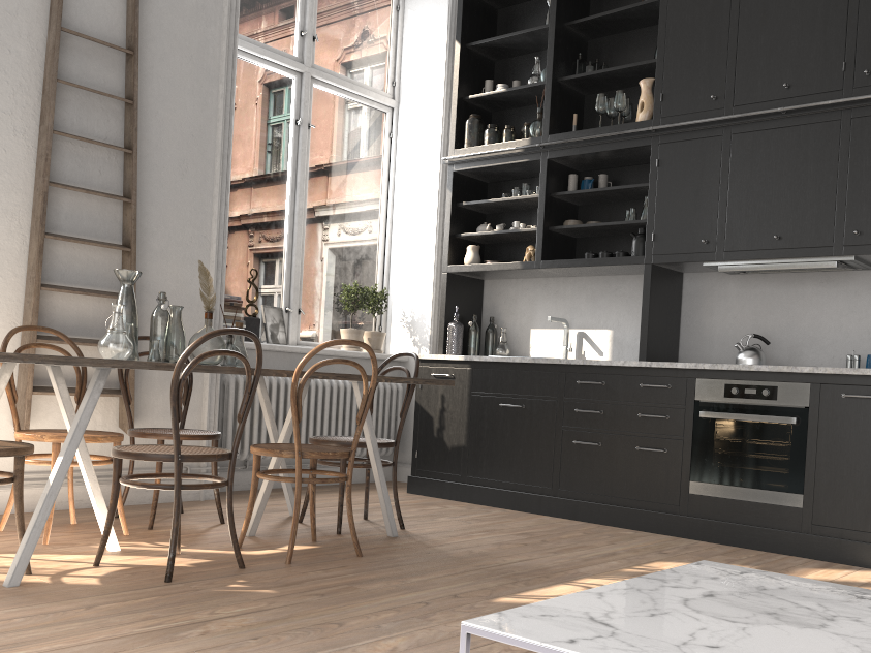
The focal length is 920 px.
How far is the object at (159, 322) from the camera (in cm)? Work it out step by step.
Endpoints: (162, 291), (156, 361)
True size ≈ 30.0 cm
Size in pixels = sqrt((162 - 156)^2 + (361 - 291)^2) = 70 px
Distance = focal length * true size / size in pixels = 920 * 30.0 / 70 = 394.3 cm
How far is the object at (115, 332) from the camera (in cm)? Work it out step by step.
Endpoints: (114, 303), (116, 359)
True size ≈ 22.0 cm
Size in pixels = sqrt((116 - 114)^2 + (359 - 303)^2) = 56 px
Distance = focal length * true size / size in pixels = 920 * 22.0 / 56 = 361.4 cm
